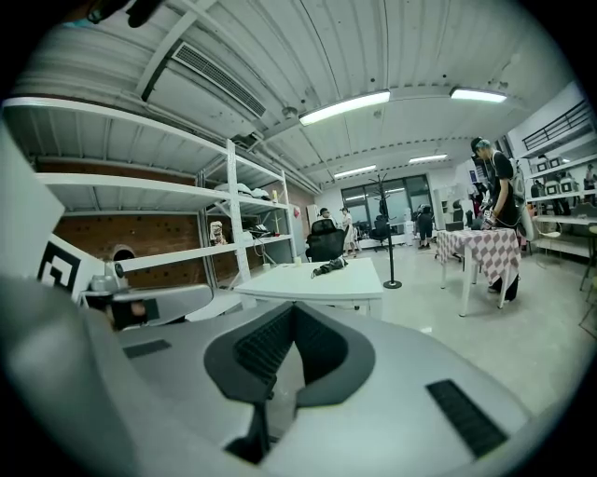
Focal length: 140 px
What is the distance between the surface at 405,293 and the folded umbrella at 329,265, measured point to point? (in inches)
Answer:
Roughly 65 inches in a straight line.
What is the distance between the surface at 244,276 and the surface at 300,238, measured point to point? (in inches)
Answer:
Roughly 57 inches in a straight line.
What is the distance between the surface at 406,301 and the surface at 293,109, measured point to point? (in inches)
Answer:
Roughly 109 inches in a straight line.
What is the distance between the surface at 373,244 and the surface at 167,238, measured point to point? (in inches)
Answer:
Roughly 218 inches in a straight line.
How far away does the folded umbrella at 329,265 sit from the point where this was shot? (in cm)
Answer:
87 centimetres.
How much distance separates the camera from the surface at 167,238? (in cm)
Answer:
Depth: 108 centimetres.
